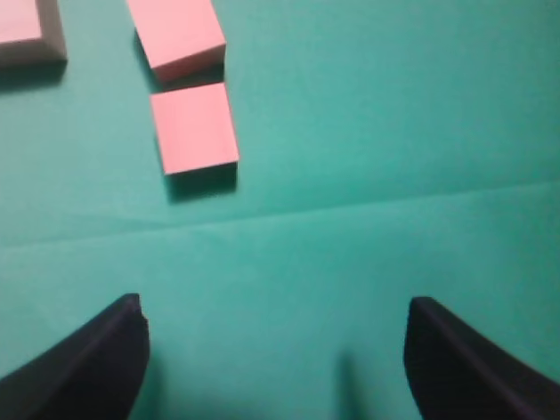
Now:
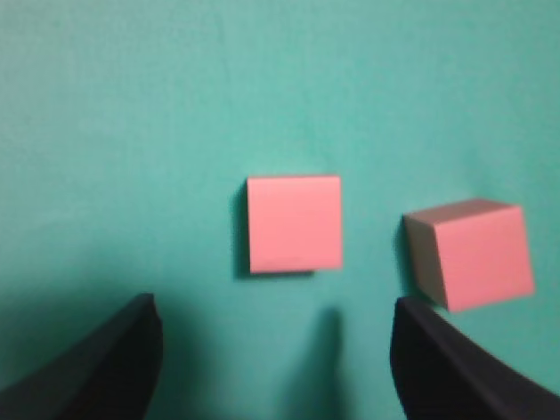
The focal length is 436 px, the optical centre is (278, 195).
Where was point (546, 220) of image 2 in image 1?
[280, 12]
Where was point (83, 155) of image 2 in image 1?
out of view
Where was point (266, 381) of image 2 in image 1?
[28, 188]
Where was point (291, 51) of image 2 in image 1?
out of view
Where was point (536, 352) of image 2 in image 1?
[292, 138]
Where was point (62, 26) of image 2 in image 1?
out of view
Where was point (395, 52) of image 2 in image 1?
out of view
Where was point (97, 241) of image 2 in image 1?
out of view
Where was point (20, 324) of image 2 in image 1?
out of view
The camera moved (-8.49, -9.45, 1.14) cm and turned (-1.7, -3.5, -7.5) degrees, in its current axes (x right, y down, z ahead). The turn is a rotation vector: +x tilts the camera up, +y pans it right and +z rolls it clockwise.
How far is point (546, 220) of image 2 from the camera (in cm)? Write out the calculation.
In image 1: (280, 12)
Lens distortion: small
Without the rotation = (280, 12) rotated by (1.7, 3.5, 7.5) degrees = (332, 0)
Parallax in y = 0 − 220 = -220 px
Pixels from centre = 0 − 195 = -195 px
Depth = (focal length × move down − pixels from centre × move ahead) ÷ parallax = (436 × (-9.45) − (-195) × 1.14) ÷ (-220) = (-4120.2 − (-222.3)) ÷ (-220) = -3897.9 ÷ (-220) = 17.7 cm
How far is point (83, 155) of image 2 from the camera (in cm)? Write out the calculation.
In image 1: out of view, so can't triangulate
Estimated depth ≈ 16.3 cm
